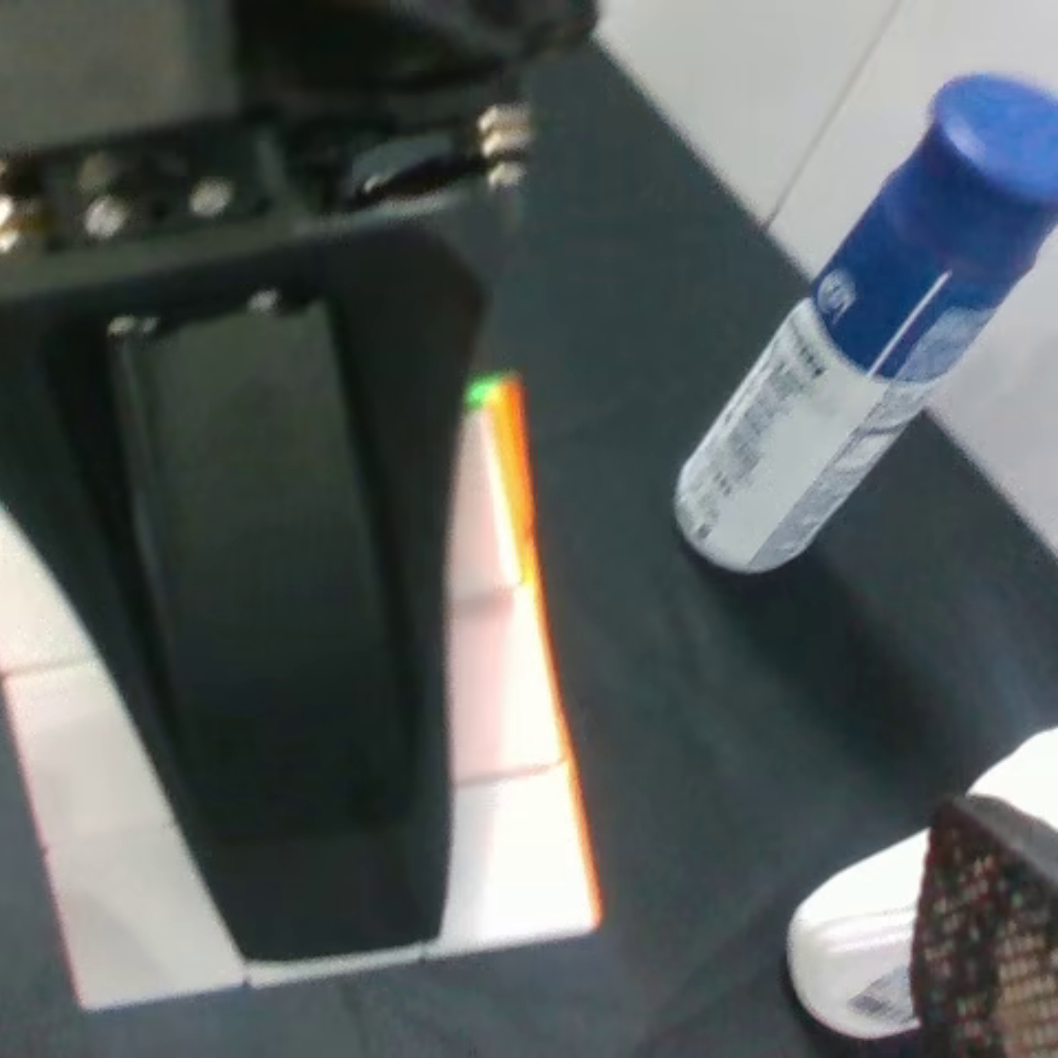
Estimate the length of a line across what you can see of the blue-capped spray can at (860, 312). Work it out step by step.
Actual span ≈ 4.4 cm
Edges: (814, 281), (947, 372)
Apparent span = √((947 - 814)² + (372 - 281)²) = 161 px
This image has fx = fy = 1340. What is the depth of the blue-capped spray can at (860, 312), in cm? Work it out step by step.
Depth = focal length · actual span / apparent span = 1340 · 4.4 / 161 = 36.6 cm
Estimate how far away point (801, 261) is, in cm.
54.2
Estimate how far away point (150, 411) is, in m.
0.119
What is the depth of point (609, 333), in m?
0.512
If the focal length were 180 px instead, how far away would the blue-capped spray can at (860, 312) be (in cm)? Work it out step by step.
Depth = focal length · actual span / apparent span = 180 · 4.4 / 161 = 4.9 cm
